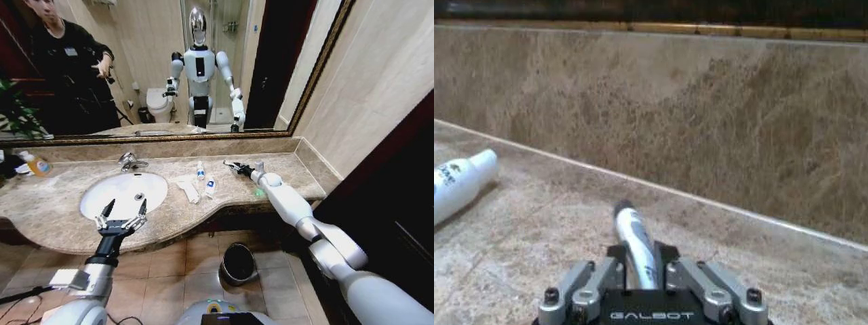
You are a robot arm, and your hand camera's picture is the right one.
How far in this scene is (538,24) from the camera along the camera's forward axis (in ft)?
1.166

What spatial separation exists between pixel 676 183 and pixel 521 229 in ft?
0.521

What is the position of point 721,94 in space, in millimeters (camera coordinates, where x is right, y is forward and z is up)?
(64, 283, 47)

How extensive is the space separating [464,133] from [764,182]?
0.439 m

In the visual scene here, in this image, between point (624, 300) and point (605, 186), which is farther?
point (605, 186)

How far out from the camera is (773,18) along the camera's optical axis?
0.824ft

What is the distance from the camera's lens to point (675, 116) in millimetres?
308

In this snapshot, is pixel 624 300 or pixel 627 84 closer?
pixel 624 300

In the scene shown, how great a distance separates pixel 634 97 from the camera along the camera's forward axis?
1.057 feet

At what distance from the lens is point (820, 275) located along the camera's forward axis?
239 mm

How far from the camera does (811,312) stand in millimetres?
213

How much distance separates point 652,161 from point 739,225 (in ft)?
0.334

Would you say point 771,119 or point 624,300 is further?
point 771,119

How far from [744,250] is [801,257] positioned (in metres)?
0.044

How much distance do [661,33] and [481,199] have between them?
229 mm

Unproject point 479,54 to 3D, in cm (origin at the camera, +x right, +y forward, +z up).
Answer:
(-24.7, 41.3, 11.7)

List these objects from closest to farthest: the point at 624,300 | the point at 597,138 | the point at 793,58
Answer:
the point at 624,300
the point at 793,58
the point at 597,138

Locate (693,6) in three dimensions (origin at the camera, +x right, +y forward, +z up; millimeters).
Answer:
(38, 272, 105)

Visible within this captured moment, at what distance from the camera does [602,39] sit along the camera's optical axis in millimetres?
322

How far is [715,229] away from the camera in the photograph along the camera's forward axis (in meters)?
0.282

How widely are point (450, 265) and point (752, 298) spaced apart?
0.233m

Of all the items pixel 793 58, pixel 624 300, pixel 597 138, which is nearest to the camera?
pixel 624 300

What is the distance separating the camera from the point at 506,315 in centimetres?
20.1
